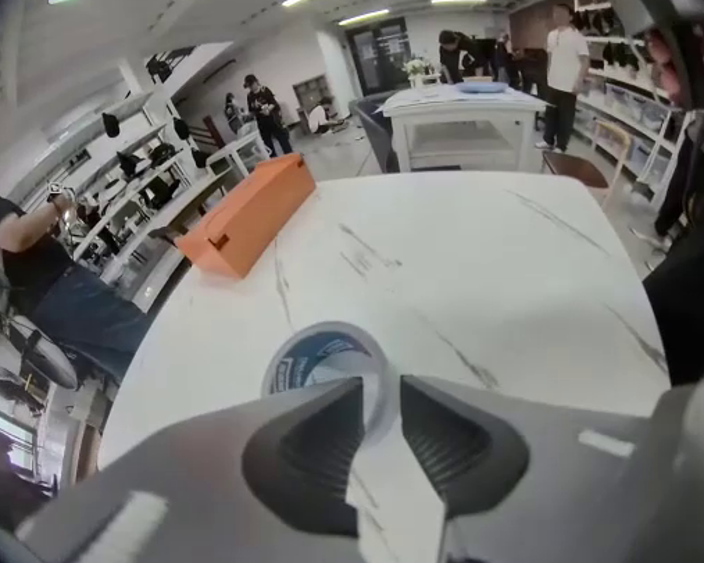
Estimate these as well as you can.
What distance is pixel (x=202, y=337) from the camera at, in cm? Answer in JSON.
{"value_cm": 25.2}

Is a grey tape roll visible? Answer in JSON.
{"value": true}

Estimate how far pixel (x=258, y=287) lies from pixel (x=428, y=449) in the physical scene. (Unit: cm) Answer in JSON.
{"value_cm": 26.6}

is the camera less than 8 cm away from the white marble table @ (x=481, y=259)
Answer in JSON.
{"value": false}

